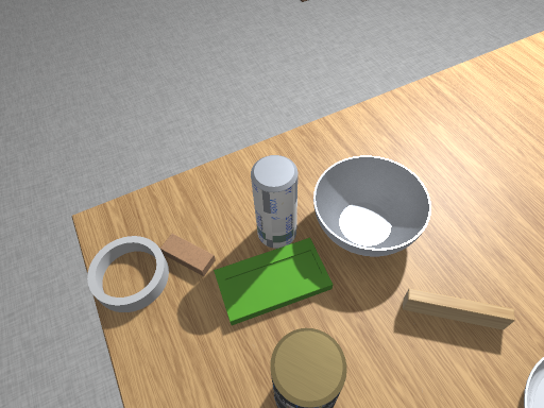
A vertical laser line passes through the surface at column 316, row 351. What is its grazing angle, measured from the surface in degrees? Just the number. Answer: 90
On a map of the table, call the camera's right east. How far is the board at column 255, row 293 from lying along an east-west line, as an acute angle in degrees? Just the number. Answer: 20
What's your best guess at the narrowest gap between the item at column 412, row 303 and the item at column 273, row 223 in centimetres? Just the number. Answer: 16
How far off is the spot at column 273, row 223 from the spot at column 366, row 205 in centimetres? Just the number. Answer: 16
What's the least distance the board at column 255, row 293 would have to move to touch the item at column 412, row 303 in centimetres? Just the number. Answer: 9
